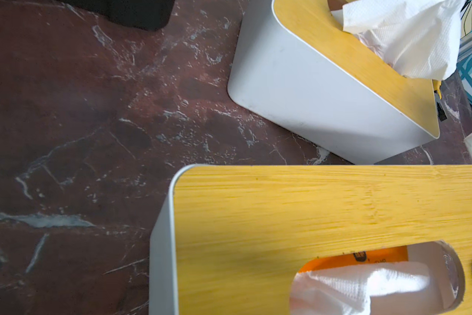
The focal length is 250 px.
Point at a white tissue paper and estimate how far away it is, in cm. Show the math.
Position in the image: (406, 24)
Opposite edges: (334, 16), (459, 35)
Apparent size = sqrt((459 - 334)^2 + (35 - 16)^2) = 126 px
Actual size: about 10.2 cm
Depth = focal length * actual size / apparent size = 250 * 10.2 / 126 = 20.2 cm
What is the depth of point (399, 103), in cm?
23.2
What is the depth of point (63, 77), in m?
0.18
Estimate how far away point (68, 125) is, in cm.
17.3
